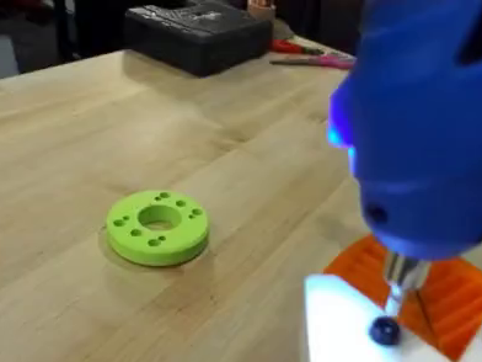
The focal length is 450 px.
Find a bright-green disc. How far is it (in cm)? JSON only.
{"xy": [156, 221], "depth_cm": 41.8}
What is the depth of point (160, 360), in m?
0.312
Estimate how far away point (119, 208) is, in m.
0.400
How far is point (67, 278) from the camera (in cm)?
35.2
